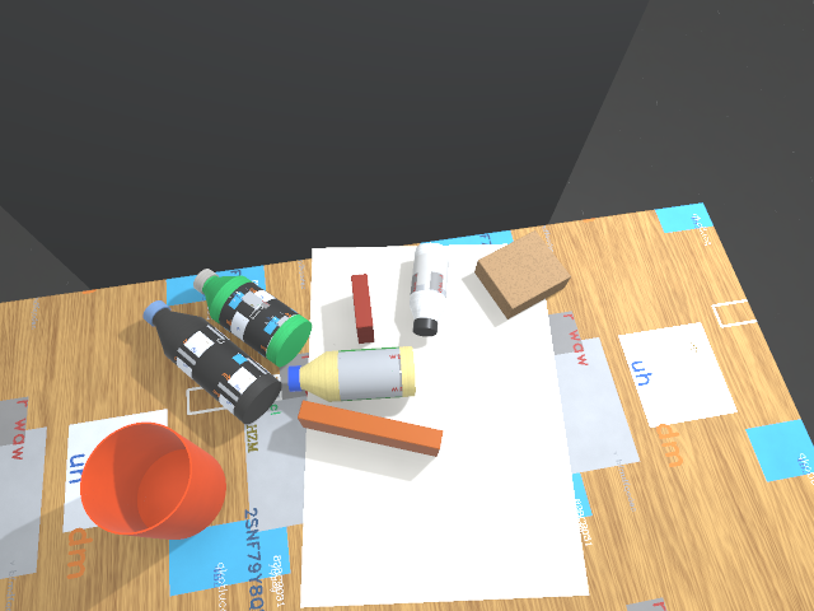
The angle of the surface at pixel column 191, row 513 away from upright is 0 degrees.
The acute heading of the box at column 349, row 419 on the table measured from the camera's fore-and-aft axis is 81 degrees.
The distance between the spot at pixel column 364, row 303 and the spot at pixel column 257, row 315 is 12.4 cm.
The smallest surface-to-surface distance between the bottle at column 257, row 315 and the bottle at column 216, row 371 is 0.6 cm.
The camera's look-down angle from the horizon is 66 degrees.
